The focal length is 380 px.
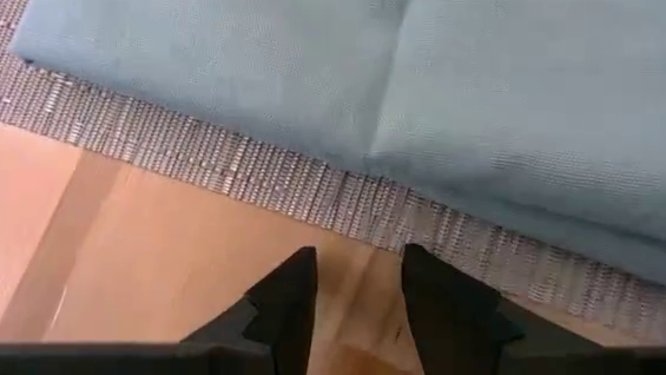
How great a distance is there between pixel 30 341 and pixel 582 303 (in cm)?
16.5

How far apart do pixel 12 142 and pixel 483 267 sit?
151 mm

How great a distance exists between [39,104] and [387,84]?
0.110m

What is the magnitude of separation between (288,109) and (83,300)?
0.086 meters

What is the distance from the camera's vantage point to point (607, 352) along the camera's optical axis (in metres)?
0.039

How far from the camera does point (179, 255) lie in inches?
4.50

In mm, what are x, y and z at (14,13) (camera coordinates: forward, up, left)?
(123, 57, 105)

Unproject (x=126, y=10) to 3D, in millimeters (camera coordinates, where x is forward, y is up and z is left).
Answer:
(111, 52, 61)

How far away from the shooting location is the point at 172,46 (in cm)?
10.9

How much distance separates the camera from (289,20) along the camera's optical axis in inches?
4.20

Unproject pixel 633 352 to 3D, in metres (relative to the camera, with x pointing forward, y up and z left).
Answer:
(0.036, -0.016, -0.029)

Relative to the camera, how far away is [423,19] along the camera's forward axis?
10.4cm

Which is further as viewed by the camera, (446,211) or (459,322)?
(446,211)

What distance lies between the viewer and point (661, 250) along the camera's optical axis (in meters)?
0.101

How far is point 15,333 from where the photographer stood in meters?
0.113

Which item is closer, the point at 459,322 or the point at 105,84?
the point at 459,322

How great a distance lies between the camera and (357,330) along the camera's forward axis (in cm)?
10.9

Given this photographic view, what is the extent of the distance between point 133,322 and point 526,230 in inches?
4.64

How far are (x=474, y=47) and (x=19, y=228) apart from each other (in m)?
0.145

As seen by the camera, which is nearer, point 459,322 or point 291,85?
point 459,322

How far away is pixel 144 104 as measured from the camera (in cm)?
11.9
